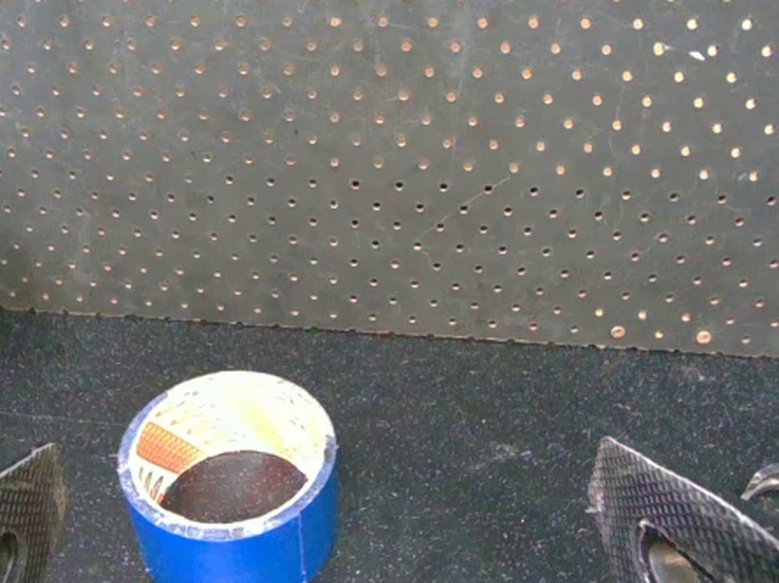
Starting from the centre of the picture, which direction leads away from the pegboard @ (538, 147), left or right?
Left
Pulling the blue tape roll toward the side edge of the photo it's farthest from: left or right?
Right
